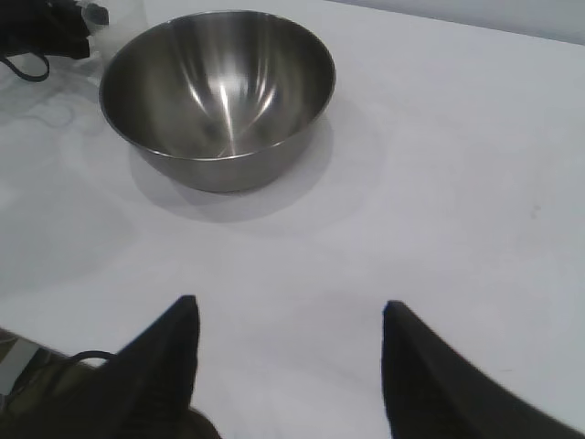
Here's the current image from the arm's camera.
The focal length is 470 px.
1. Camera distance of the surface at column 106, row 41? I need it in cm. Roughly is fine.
It's 56 centimeters away.
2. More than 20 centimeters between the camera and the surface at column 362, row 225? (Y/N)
Y
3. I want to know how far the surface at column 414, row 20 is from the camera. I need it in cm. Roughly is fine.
58 centimeters from the camera.
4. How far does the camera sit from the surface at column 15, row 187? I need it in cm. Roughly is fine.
Looks like 43 centimeters.
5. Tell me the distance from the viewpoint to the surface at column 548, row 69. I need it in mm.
Close to 519 millimeters.
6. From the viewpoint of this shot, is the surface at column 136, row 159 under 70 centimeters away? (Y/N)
Y
